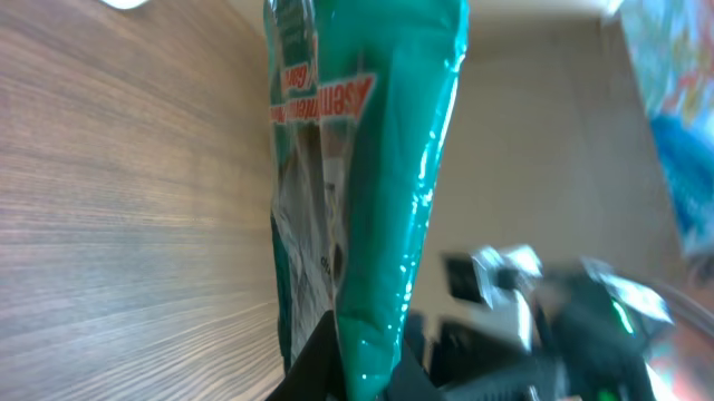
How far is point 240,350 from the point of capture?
494 mm

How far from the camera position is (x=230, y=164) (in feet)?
1.774

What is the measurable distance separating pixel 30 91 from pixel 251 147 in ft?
1.102

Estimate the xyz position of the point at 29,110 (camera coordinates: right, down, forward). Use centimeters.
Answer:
(-25.9, -7.2, 28.2)

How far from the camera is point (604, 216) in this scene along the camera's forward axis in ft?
2.689

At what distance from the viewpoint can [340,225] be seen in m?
0.072

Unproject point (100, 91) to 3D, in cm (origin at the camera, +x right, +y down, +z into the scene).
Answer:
(-24.9, -10.6, 34.6)

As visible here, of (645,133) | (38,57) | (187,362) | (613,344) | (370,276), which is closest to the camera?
(370,276)

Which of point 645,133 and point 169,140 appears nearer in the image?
point 169,140

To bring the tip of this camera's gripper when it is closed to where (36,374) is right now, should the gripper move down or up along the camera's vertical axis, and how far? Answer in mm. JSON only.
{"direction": "down", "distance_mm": 92}

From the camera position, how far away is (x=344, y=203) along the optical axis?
2.80 inches

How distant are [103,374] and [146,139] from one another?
0.763 feet

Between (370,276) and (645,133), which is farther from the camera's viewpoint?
(645,133)

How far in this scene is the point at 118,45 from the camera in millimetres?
375

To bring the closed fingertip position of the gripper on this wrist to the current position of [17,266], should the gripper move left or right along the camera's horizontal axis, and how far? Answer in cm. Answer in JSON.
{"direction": "left", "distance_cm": 24.5}

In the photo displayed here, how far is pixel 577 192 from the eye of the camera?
838 millimetres

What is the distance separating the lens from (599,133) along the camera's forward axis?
2.695 feet

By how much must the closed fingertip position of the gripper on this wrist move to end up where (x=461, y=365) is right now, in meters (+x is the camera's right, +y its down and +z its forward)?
(0.079, 0.092, 0.178)

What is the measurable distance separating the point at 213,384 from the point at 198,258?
153 millimetres

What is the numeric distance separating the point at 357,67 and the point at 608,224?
0.944 m

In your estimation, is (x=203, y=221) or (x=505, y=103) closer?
(x=203, y=221)

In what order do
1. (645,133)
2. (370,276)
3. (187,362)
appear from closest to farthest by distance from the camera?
(370,276), (187,362), (645,133)

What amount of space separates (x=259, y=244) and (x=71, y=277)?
303 millimetres

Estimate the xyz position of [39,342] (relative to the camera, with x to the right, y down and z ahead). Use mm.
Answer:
(-235, 104, 264)

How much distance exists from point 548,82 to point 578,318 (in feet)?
2.450

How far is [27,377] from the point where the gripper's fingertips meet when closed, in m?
0.296

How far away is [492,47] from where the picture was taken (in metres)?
0.846
